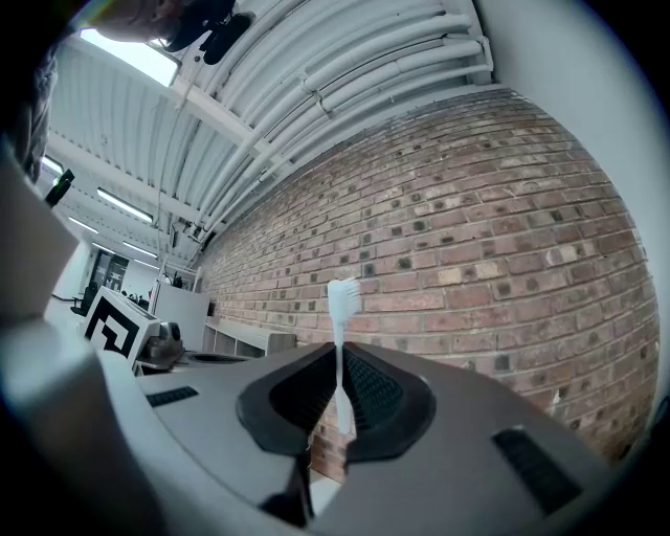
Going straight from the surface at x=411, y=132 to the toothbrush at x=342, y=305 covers 944 millimetres.
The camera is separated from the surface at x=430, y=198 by 475 millimetres.
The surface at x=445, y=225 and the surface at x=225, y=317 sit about 1491 millimetres from each other.
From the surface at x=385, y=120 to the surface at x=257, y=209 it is 1299 millimetres.
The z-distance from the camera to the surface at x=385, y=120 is 768 millimetres.
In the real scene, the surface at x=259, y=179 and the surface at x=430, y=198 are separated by 1349 millimetres, point to point.
